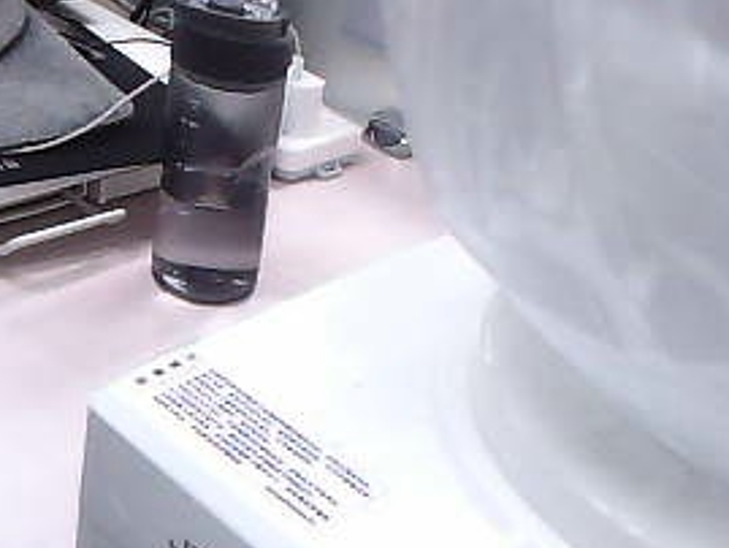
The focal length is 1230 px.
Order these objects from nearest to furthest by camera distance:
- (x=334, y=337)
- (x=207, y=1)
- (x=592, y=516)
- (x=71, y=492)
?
1. (x=592, y=516)
2. (x=334, y=337)
3. (x=71, y=492)
4. (x=207, y=1)

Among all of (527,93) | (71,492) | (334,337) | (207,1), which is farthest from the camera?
(207,1)

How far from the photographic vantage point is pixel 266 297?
81.0 cm

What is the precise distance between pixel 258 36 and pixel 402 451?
0.411 metres

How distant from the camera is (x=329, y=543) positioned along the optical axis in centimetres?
30.8

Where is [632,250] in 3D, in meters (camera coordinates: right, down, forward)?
(0.053, -0.004, 0.250)

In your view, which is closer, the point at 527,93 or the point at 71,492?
the point at 527,93

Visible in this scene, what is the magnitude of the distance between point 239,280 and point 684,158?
575 mm

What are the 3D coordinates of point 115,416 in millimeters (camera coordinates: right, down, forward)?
(-70, 40, 342)

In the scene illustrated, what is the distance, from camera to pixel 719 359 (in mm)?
245

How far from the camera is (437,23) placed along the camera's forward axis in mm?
303

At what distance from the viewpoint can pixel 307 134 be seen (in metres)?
0.985

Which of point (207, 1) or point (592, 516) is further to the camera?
point (207, 1)

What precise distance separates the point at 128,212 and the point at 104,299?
115mm

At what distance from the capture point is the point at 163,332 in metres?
0.752

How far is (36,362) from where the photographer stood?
0.701m

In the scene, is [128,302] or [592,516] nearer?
[592,516]

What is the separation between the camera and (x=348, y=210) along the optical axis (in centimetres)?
94.3

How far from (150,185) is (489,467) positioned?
565mm

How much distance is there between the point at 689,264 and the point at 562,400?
108 millimetres

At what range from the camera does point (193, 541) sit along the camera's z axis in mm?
327

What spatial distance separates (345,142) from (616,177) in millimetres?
761

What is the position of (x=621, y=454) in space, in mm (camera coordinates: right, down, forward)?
(67, 47, 326)
